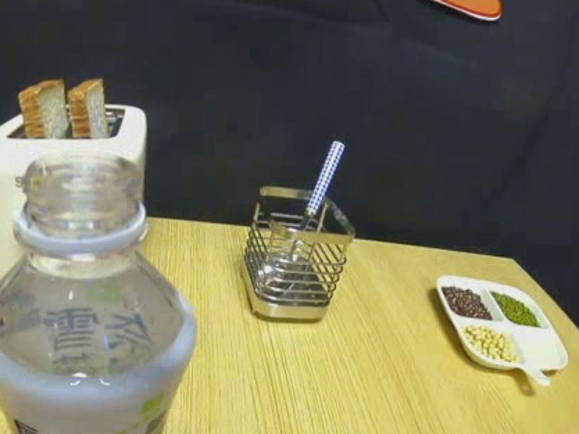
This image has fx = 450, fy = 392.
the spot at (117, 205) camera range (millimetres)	91
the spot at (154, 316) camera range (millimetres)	99
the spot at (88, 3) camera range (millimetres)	440
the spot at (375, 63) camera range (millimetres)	526
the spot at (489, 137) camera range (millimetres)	595
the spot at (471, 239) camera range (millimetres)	658
